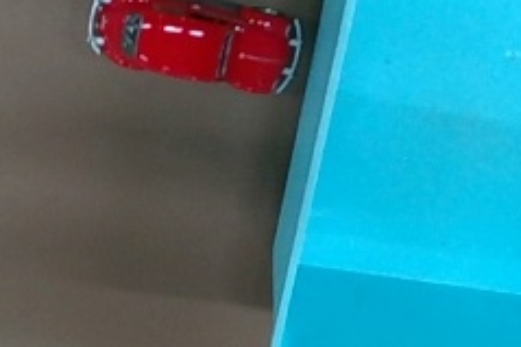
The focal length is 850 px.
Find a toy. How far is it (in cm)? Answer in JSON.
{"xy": [153, 27], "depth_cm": 44.1}
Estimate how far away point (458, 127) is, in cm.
49.3
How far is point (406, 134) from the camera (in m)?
0.50
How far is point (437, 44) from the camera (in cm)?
47.7
